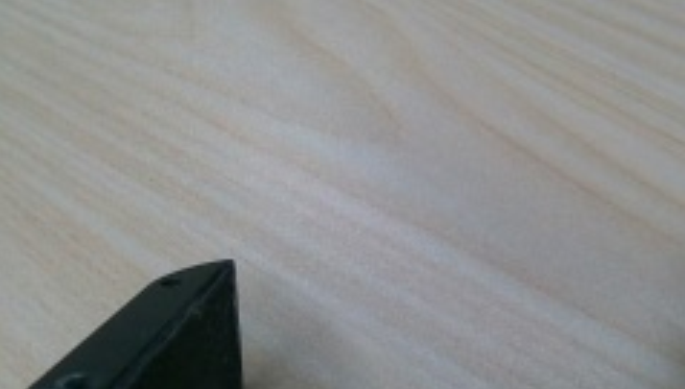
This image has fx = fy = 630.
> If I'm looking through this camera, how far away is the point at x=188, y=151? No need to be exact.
13 cm
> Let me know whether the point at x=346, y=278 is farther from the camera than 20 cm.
nope
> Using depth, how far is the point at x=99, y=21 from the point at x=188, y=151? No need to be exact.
5 cm
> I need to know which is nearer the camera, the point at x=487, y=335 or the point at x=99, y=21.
the point at x=487, y=335
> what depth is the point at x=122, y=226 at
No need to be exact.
12 cm
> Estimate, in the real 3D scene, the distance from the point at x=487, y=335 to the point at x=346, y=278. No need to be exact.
3 cm
